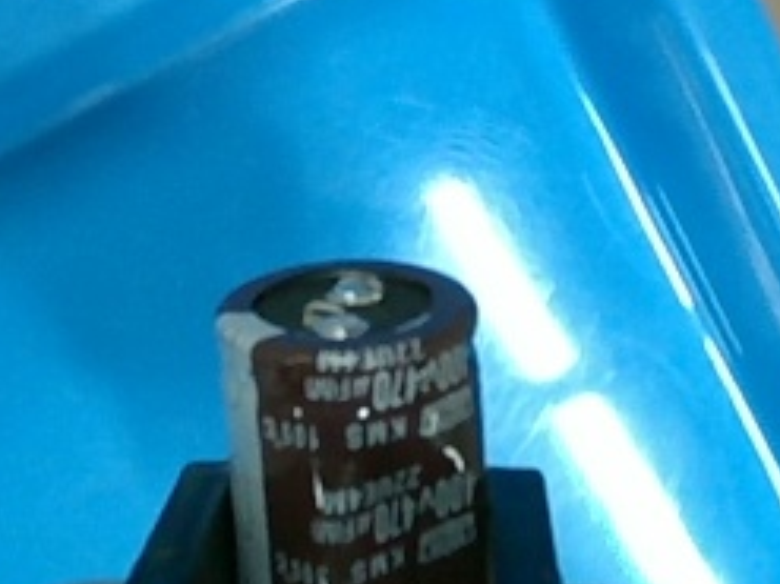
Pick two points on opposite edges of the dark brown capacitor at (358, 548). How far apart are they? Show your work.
Actual size ≈ 2.8 cm
Opposite edges: (237, 555), (483, 542)
Apparent size = √((483 − 237)² + (555 − 542)²) = 246 px
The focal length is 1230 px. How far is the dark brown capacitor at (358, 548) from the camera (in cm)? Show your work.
Depth = focal length × actual size / apparent size = 1230 × 2.8 / 246 = 14.0 cm
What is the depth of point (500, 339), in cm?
21.9
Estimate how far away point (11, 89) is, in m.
0.18
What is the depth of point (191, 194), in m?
0.21
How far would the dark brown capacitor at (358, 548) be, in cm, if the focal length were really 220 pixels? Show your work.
Depth = focal length × actual size / apparent size = 220 × 2.8 / 246 = 2.5 cm
